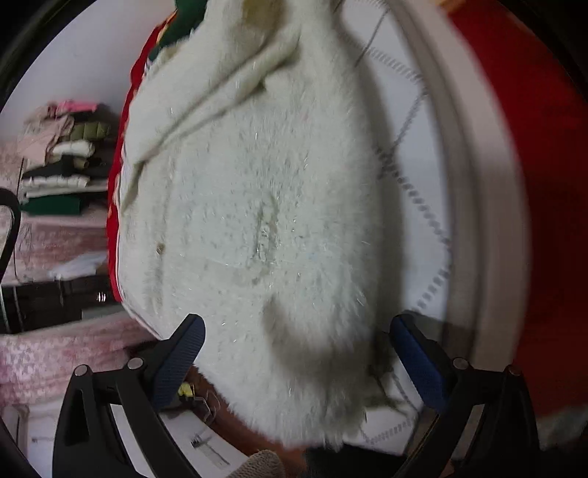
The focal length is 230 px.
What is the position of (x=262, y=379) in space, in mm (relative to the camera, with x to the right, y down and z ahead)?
(-26, 99, 148)

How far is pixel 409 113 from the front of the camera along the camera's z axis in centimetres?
9.5

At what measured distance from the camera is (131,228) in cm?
37.5

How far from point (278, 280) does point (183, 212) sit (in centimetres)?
15.2

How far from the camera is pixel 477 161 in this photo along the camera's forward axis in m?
0.08

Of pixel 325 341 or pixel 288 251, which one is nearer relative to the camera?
pixel 325 341

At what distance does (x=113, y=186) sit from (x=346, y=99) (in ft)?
2.92

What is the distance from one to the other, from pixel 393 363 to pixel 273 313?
0.08m

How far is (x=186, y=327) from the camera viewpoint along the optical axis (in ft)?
0.30

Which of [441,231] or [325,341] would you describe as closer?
[441,231]

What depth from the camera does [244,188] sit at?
16.7cm

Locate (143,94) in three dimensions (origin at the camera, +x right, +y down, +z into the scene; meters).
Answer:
(-0.342, -0.340, 0.319)

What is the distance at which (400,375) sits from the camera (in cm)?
10.3

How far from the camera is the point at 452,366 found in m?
0.06

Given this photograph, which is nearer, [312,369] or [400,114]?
[400,114]

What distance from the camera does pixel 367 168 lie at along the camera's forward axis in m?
0.11

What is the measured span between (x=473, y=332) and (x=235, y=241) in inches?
6.82

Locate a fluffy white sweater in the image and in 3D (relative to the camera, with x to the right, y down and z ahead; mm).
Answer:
[265, 228], at (-23, -14, 156)
